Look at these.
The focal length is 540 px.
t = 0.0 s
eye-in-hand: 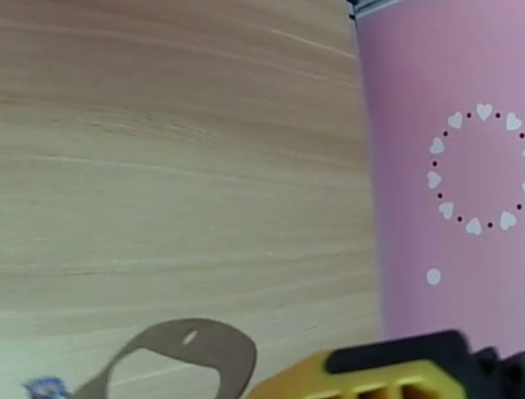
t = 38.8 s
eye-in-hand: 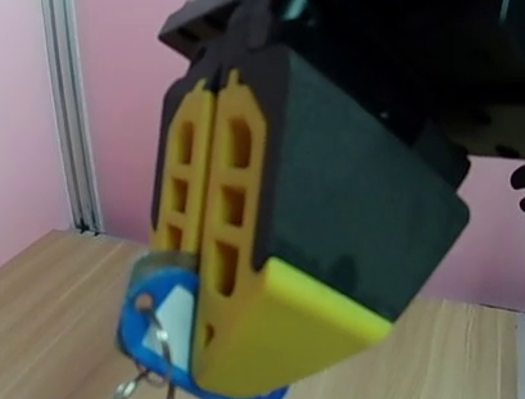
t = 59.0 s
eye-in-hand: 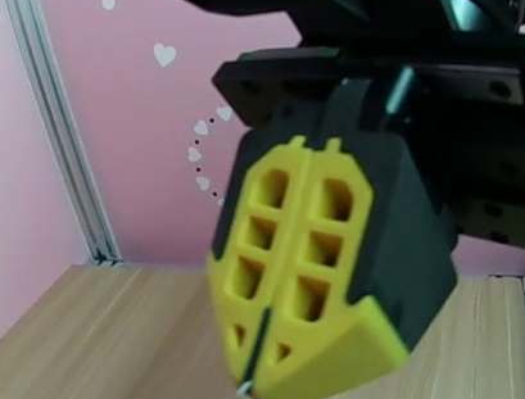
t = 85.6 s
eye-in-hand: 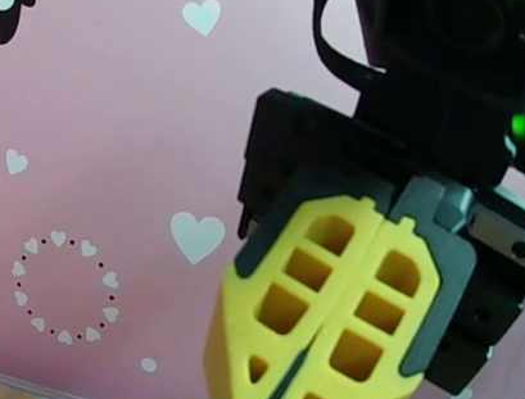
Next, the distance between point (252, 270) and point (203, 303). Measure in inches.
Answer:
Approx. 23.3 inches
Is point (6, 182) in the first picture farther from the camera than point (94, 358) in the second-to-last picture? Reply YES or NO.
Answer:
NO
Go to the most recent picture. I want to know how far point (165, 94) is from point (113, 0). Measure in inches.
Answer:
Approx. 5.5 inches
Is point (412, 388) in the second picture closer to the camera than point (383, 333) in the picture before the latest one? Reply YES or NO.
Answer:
NO
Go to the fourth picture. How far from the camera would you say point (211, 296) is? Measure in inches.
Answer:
Approx. 27.4 inches
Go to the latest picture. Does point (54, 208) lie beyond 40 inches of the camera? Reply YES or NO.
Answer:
NO
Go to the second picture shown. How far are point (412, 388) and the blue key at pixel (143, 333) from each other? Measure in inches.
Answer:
Approx. 17.7 inches
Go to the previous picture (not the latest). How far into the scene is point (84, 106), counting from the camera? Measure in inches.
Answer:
Approx. 32.7 inches
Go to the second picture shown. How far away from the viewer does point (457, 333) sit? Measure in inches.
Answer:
Approx. 22.4 inches
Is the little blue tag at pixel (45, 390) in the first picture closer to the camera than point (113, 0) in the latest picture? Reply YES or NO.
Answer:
YES
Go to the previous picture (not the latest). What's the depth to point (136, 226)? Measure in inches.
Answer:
Approx. 35.6 inches
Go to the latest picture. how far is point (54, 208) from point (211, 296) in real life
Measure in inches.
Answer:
Approx. 9.5 inches
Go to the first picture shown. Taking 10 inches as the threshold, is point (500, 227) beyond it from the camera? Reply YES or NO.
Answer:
YES
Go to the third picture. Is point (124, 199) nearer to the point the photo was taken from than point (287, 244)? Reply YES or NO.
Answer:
NO
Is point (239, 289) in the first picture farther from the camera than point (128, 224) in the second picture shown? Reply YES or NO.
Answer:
NO
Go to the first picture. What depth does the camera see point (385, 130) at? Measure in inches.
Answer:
Approx. 30.9 inches
